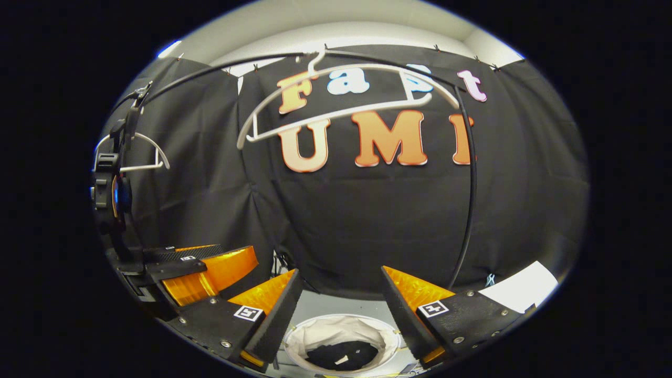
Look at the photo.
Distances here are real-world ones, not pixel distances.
How far is the spot at pixel [396, 124] from the spot at pixel [224, 239]? Round it. Say it as you would aloud. -> One hundred eighteen centimetres.
How far is the spot at pixel [422, 121] from the spot at pixel [375, 187]? Round it. Say it as you would aloud. -> Forty-seven centimetres.
How far is the spot at pixel [354, 279] from the spot at pixel [206, 242]? Round it. Say it as you would aloud. -> Ninety-six centimetres.
